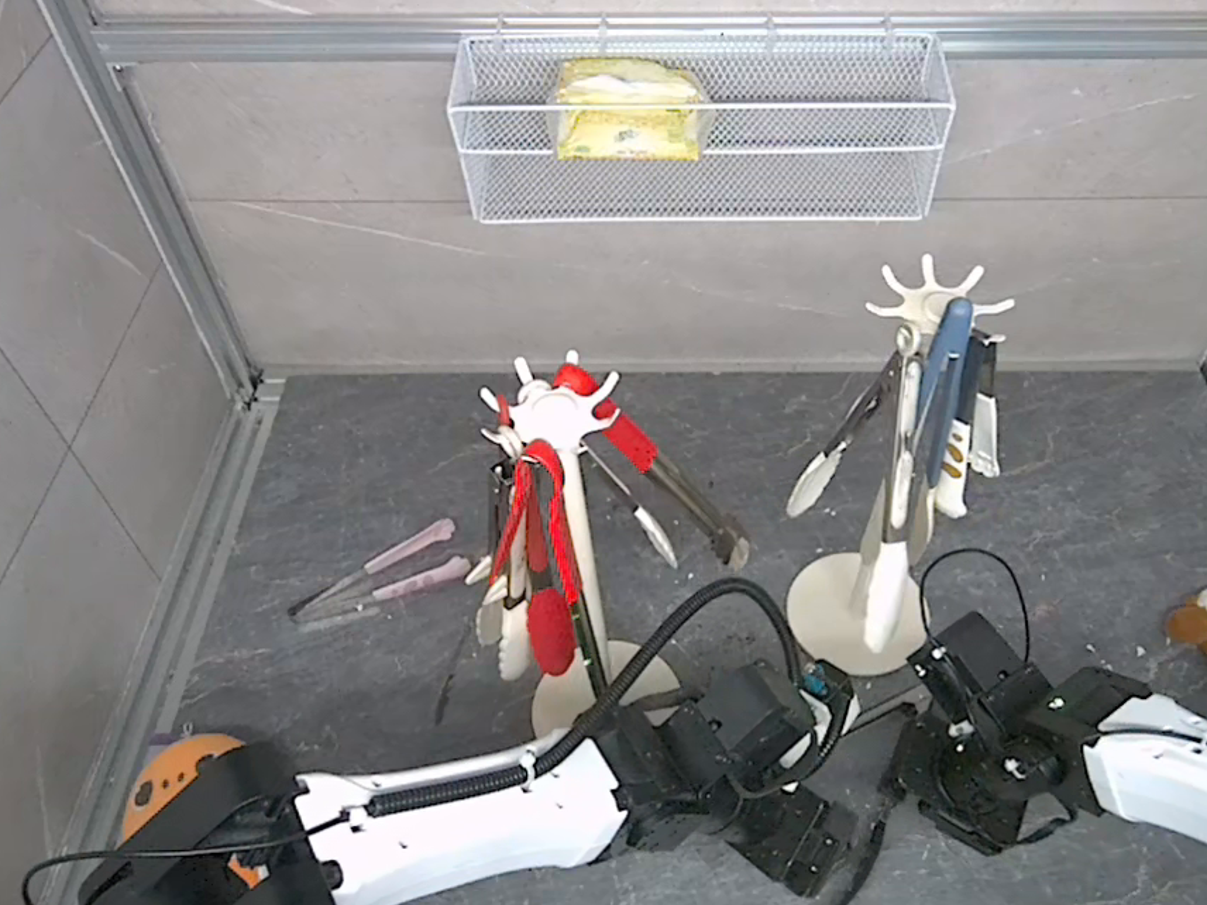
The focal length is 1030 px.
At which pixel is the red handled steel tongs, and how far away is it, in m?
(721, 536), 0.853 m
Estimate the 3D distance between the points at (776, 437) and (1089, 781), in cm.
61.3
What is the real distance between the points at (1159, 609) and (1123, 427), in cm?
24.4
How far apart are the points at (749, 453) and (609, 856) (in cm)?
62.5
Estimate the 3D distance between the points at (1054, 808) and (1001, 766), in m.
0.29
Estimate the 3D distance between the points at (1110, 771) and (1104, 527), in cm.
55.0
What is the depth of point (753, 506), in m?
1.11
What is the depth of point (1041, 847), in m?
0.88
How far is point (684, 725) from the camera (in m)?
0.65
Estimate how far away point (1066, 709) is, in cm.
63.6
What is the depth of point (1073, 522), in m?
1.10
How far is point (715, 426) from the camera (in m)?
1.19
